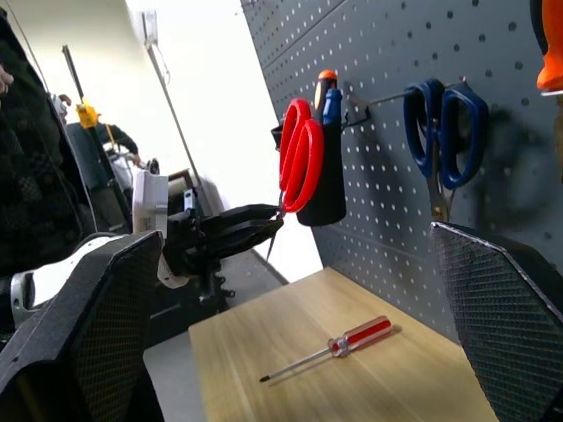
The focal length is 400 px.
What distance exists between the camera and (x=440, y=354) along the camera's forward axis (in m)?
0.45

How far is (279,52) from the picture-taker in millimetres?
635

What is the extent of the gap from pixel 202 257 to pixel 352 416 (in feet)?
0.73

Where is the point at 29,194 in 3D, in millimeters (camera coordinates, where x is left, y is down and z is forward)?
(544, -36, 817)

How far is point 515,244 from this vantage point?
0.08 m

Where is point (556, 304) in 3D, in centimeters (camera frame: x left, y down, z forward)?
(-4.4, 1.5, 6.5)

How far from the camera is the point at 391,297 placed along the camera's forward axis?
576 mm

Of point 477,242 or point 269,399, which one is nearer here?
point 477,242

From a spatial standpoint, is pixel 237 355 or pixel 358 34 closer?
pixel 358 34

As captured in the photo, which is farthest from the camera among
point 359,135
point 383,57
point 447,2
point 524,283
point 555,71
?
point 359,135

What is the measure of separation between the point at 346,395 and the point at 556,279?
0.41 m

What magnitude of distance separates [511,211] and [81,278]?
1.062ft

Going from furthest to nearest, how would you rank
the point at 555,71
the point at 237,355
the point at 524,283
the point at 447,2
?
the point at 237,355
the point at 447,2
the point at 555,71
the point at 524,283

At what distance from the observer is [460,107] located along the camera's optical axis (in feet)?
0.96

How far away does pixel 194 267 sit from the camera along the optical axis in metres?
0.36

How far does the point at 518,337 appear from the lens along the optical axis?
2.84 inches

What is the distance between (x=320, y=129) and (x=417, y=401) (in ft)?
0.92

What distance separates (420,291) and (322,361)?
0.15 meters

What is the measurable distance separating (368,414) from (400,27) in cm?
37.0

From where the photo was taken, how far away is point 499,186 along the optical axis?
12.38 inches

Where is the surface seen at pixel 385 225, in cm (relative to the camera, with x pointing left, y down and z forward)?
(-13.3, 1.9, 51.5)

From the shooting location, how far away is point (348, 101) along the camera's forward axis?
469 millimetres

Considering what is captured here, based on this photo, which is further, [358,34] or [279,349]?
[279,349]
